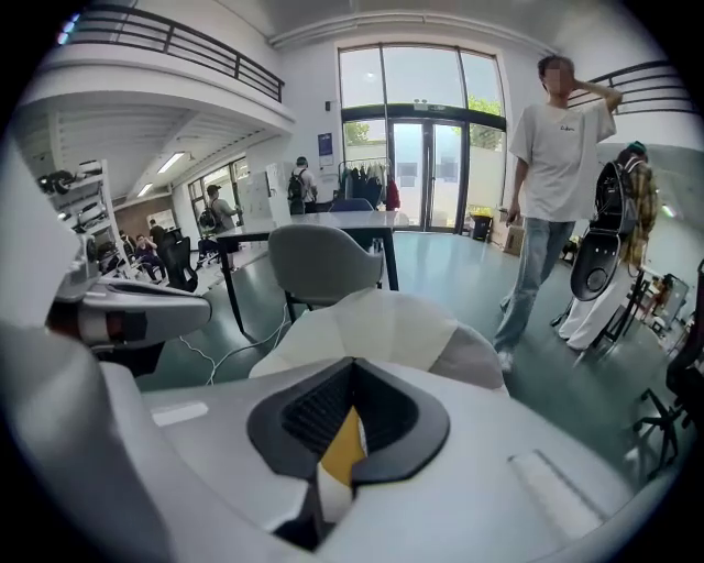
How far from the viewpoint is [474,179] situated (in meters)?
2.627

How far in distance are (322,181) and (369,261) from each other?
10.571 ft

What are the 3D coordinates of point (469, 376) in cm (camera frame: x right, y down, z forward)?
(38.2, 32.7, 43.9)

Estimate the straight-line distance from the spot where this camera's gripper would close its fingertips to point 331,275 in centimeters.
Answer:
42.9

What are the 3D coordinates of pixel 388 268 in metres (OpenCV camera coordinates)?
(0.153, -0.042, 0.721)

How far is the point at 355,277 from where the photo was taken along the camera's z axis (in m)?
0.555

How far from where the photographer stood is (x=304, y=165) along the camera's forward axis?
2505 mm

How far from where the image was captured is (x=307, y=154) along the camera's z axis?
2.847 metres

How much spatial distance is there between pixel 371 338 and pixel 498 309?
1.353 meters

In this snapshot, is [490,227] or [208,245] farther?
[208,245]

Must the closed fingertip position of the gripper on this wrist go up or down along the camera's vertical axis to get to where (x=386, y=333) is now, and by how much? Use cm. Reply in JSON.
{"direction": "down", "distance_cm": 14.7}

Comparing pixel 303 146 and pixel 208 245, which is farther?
pixel 208 245

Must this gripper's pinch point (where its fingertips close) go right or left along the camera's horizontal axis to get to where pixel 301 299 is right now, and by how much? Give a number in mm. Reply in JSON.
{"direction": "left", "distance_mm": 238}

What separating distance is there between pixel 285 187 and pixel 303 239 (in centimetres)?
327.6

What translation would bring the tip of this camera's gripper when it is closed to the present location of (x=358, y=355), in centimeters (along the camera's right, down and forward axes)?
(2.1, 23.1, 46.9)

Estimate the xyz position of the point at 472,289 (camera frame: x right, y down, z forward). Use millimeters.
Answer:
(1197, 115, 1471)

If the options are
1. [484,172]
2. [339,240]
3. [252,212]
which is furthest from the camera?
[252,212]

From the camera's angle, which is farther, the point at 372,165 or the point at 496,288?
the point at 372,165

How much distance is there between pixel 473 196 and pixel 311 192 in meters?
3.213

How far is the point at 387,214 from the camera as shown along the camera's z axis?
98.7cm

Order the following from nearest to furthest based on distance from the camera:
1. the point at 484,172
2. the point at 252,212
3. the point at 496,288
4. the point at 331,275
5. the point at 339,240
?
1. the point at 339,240
2. the point at 331,275
3. the point at 496,288
4. the point at 484,172
5. the point at 252,212

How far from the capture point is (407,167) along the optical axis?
2891 millimetres

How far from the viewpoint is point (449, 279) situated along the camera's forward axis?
5.476 feet

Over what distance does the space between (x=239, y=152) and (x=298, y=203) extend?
108.00 inches

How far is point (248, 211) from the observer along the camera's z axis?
3326 millimetres

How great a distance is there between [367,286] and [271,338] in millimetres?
845

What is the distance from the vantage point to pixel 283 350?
52.9 cm
